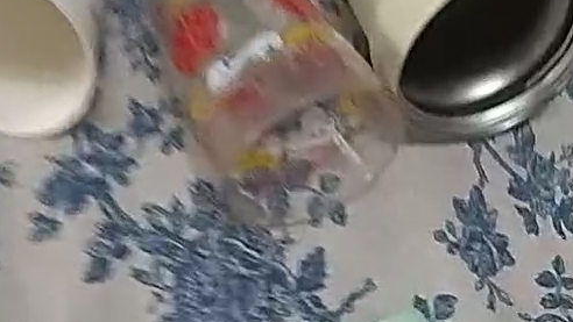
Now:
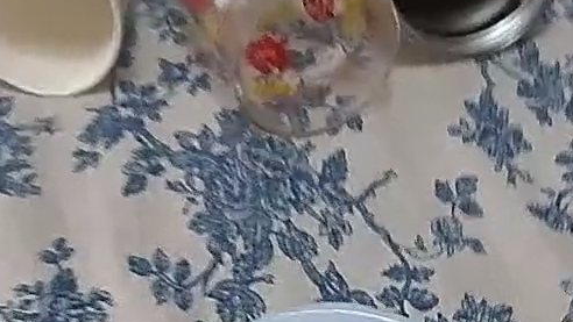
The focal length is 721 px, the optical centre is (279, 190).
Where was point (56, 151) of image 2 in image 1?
[12, 212]
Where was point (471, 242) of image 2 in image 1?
out of view
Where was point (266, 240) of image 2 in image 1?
out of view
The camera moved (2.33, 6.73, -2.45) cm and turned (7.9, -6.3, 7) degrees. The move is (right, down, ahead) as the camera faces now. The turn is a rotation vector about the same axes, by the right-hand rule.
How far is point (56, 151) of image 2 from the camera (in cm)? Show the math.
Match in image 1: (12, 212)
Lens distortion: too large to triangulate
Estimated depth ≈ 27.4 cm
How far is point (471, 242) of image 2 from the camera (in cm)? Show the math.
Match in image 1: out of view, so can't triangulate
Estimated depth ≈ 24.1 cm
